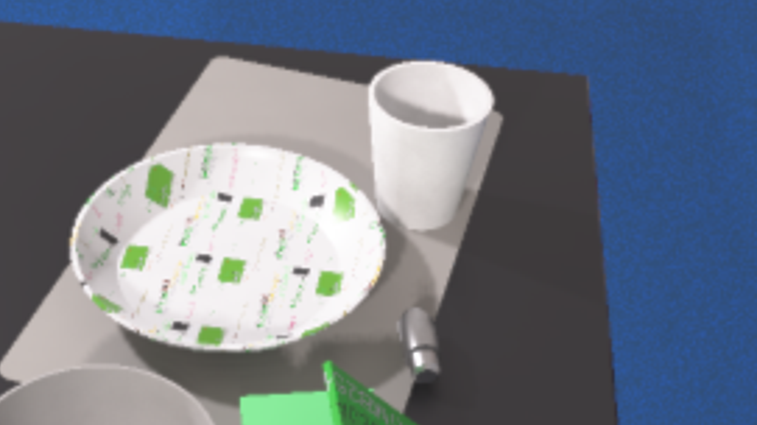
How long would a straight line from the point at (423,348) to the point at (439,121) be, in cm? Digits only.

17.3

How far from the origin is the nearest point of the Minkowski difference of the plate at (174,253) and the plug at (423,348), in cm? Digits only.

2.3

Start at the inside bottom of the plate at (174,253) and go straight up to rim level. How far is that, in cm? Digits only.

2.1

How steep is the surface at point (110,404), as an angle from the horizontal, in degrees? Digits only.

86

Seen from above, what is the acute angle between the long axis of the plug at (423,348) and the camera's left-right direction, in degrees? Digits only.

82

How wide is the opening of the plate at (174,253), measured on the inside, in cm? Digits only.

17.6

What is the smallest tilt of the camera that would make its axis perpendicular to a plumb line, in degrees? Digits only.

39

